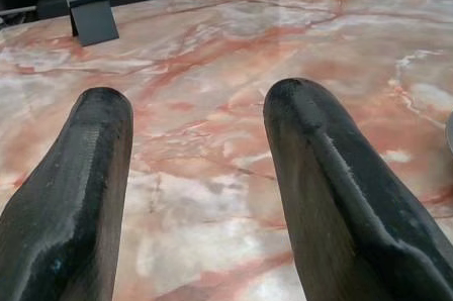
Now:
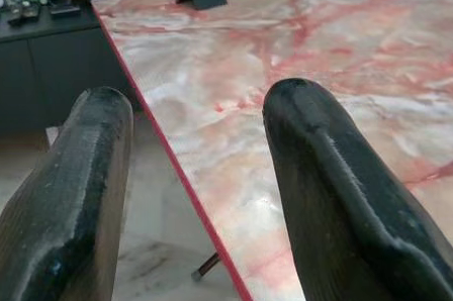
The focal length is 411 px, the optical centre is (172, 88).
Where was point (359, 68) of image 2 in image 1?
[181, 132]
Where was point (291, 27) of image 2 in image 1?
[157, 71]
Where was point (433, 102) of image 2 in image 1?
[223, 189]
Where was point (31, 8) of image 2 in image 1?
out of view
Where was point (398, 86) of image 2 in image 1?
[203, 161]
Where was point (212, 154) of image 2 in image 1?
out of view
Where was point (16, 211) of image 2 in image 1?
on the gripper
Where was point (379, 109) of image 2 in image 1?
[157, 196]
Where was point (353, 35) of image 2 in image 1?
[210, 84]
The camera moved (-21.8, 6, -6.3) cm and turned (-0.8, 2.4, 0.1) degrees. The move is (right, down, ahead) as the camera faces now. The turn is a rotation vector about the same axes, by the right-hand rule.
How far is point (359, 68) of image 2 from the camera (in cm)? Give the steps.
Same point in image 1: (181, 132)
Lens distortion: small
Without the rotation = (181, 132) rotated by (0.8, -2.4, -0.1) degrees = (164, 126)
Parallax in x = 164 − 359 = -195 px
Pixels from centre = 164 − 172 = -8 px
Depth = (focal length × move right − pixels from centre × move ahead) ÷ parallax = (411 × (-21.8) − (-8) × (-6.3)) ÷ (-195) = (-8959.8 − 50.4) ÷ (-195) = -9010.2 ÷ (-195) = 46.2 cm
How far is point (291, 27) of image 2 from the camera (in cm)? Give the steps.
Same point in image 1: (157, 71)
Lens distortion: small
Without the rotation = (157, 71) rotated by (0.8, -2.4, -0.1) degrees = (140, 65)
Parallax in x = 140 − 291 = -151 px
Pixels from centre = 140 − 172 = -32 px
Depth = (focal length × move right − pixels from centre × move ahead) ÷ parallax = (411 × (-21.8) − (-32) × (-6.3)) ÷ (-151) = (-8959.8 − 201.6) ÷ (-151) = -9161.4 ÷ (-151) = 60.7 cm
